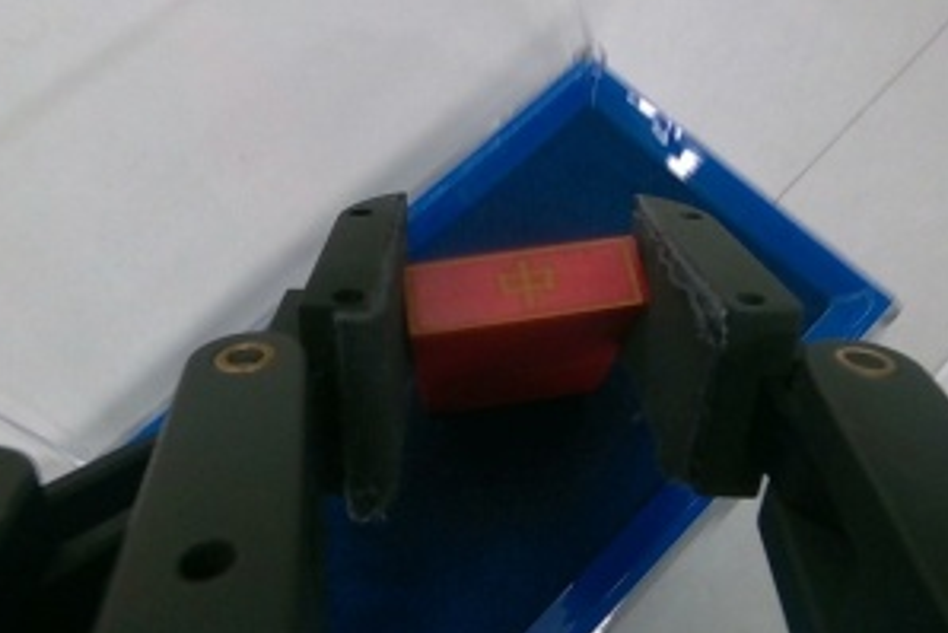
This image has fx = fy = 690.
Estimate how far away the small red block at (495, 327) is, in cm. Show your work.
Actual size ~ 3.4 cm
Edges: (412, 339), (640, 309)
Size in pixels = sqrt((640 - 412)**2 + (339 - 309)**2) = 230 px
Distance = focal length * actual size / size in pixels = 690 * 3.4 / 230 = 10.2 cm
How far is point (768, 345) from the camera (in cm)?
8.0
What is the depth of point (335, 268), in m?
0.089
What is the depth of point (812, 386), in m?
0.073
